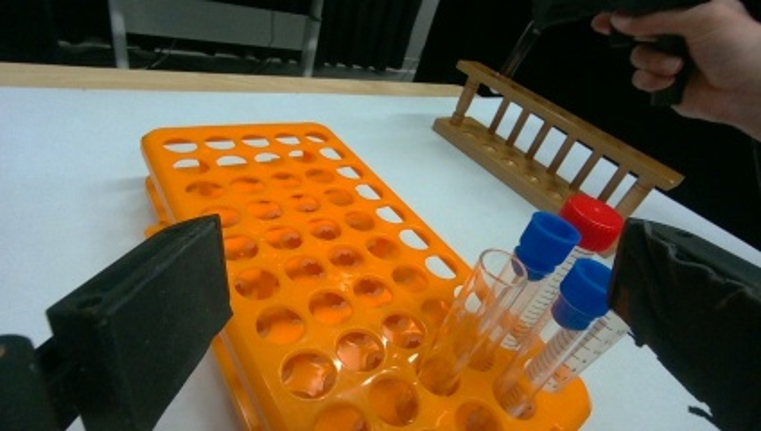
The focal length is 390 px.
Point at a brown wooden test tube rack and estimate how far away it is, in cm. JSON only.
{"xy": [535, 180], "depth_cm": 41.1}
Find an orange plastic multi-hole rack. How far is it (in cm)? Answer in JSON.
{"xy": [345, 273], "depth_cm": 17.9}
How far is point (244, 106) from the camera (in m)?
0.387
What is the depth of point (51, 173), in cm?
24.3
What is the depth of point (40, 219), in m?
0.214
